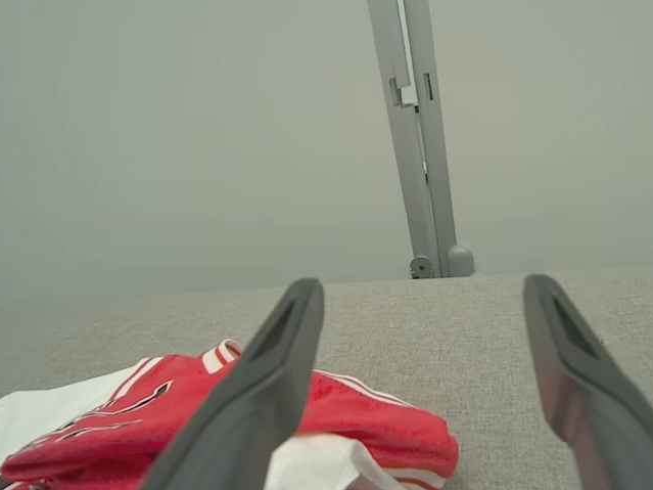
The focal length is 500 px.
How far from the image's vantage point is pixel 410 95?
66.9cm

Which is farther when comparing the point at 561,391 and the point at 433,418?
the point at 433,418

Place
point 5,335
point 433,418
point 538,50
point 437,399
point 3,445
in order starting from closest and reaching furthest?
point 433,418
point 437,399
point 3,445
point 5,335
point 538,50

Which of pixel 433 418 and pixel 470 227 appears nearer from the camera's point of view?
pixel 433 418

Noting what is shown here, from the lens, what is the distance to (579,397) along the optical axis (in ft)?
0.243

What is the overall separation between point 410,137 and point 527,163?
16.5 centimetres

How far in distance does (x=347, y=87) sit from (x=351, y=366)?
1.458ft

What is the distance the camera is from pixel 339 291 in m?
0.474

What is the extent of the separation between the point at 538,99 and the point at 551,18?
9.7cm

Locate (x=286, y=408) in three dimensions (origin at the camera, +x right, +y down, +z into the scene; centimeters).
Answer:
(-0.6, 2.7, 8.5)

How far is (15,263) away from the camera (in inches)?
39.71

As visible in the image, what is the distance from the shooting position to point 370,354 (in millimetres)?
356

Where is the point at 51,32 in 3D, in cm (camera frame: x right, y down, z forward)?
(-38.8, -30.3, 77.5)

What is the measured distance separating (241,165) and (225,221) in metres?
0.104

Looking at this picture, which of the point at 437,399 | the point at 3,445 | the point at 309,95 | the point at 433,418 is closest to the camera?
the point at 433,418

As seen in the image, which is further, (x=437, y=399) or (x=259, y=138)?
(x=259, y=138)

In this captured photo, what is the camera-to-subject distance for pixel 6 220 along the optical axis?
96.7 centimetres

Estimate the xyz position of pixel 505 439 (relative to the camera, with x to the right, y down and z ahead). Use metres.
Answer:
(0.096, 0.106, 0.259)

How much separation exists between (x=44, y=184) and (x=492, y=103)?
2.409ft

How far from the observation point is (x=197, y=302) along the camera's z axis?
20.46 inches

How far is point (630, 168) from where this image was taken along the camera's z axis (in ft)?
2.026

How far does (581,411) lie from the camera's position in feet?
0.239

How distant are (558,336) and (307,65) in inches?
25.82
